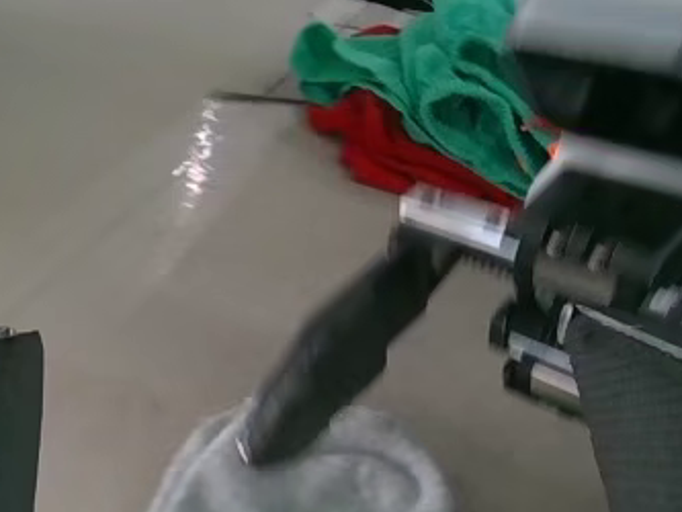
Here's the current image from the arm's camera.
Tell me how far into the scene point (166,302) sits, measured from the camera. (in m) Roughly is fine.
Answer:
Roughly 0.30 m.
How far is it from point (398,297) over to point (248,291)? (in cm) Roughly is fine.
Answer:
It's about 12 cm.
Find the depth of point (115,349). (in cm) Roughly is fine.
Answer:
It's 27 cm away.
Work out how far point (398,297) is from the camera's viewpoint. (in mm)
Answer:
Roughly 209 mm.
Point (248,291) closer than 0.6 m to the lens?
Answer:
yep
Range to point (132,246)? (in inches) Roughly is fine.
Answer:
Point (132,246) sits about 13 in away.
